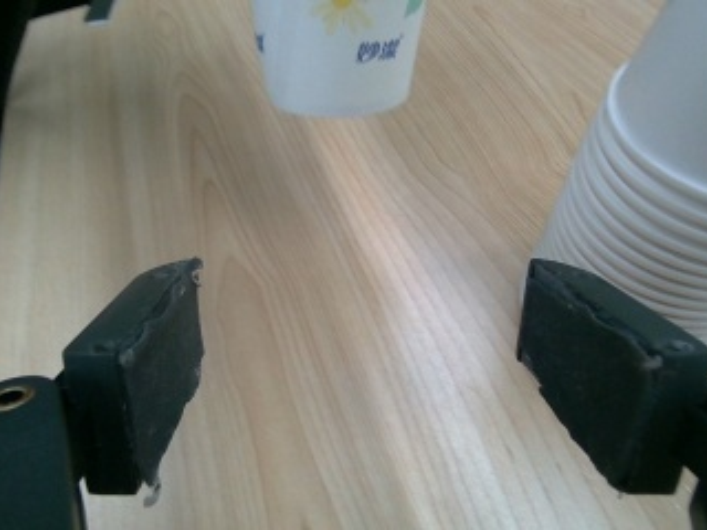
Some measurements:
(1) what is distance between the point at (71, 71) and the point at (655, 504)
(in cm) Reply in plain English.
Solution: ~42.0 centimeters
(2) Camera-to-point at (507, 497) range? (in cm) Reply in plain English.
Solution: The camera is 17.4 centimeters from the point at (507, 497).
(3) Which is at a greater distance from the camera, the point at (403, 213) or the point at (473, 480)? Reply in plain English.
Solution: The point at (403, 213) is farther.
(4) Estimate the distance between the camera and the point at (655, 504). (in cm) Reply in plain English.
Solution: It's 17.1 centimeters away.
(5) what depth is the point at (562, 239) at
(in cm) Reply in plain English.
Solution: 17.2 centimeters, roughly.
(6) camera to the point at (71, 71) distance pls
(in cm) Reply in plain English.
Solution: I'd say 34.0 centimeters.
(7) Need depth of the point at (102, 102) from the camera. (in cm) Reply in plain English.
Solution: Its depth is about 31.7 centimeters.
